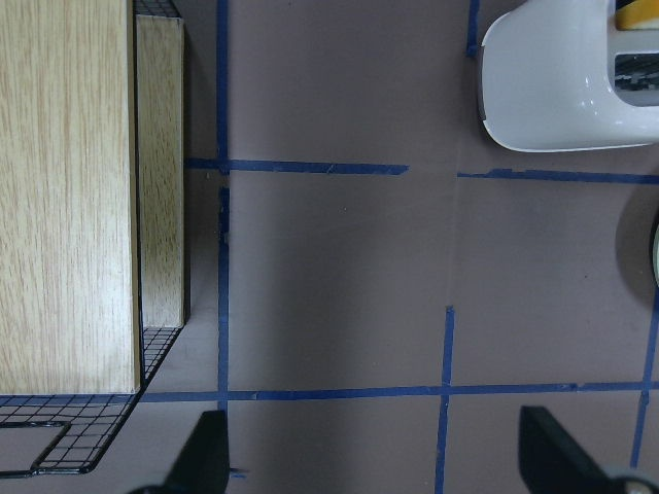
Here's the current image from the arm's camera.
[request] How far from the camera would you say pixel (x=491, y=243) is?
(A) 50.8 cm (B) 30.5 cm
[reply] (A) 50.8 cm
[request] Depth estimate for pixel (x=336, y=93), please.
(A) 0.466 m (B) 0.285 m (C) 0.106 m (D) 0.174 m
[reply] (A) 0.466 m
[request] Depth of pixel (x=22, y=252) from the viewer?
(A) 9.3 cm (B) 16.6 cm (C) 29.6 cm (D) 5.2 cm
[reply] (C) 29.6 cm
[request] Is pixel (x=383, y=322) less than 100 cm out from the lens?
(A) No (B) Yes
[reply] (B) Yes
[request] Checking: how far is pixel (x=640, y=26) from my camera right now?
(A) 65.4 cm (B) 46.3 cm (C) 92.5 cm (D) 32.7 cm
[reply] (D) 32.7 cm
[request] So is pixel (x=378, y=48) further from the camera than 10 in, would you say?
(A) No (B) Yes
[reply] (B) Yes
